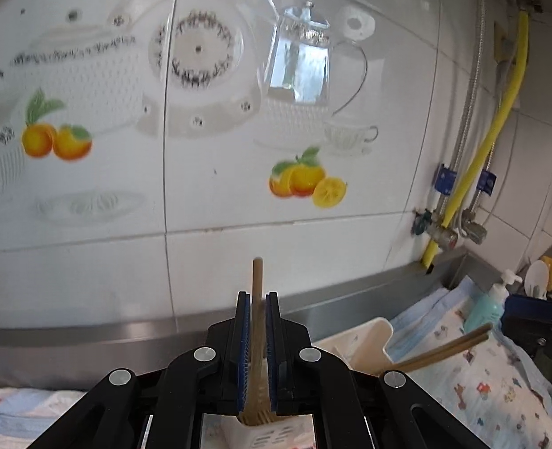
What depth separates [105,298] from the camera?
238 mm

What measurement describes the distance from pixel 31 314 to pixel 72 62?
0.856 feet

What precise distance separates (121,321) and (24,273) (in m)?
0.124

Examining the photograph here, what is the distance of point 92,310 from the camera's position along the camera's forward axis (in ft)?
0.778

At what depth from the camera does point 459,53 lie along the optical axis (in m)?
0.294

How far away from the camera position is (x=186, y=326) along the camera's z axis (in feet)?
0.913

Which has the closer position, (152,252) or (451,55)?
(152,252)

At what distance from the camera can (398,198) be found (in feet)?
1.195

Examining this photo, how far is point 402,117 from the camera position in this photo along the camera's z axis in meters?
0.299

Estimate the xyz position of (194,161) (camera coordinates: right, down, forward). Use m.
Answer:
(-0.068, -0.054, 0.221)

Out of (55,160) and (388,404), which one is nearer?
(388,404)

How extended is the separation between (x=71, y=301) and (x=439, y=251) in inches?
24.62

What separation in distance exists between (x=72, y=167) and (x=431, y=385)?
55.0 centimetres

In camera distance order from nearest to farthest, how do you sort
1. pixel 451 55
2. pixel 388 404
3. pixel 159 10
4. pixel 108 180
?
pixel 388 404 → pixel 159 10 → pixel 108 180 → pixel 451 55

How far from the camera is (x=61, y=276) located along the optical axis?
0.205 meters

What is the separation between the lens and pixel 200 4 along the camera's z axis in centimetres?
15.8

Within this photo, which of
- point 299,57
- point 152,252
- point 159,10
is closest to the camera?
point 159,10

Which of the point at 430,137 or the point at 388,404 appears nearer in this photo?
the point at 388,404

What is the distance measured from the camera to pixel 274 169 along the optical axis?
0.259m

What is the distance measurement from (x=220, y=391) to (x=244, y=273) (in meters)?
0.239

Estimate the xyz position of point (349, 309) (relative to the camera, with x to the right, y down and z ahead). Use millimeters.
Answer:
(111, 126, 387)

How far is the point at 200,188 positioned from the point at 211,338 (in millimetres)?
168

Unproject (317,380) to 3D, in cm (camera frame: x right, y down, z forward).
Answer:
(1.2, 4.4, 6.9)
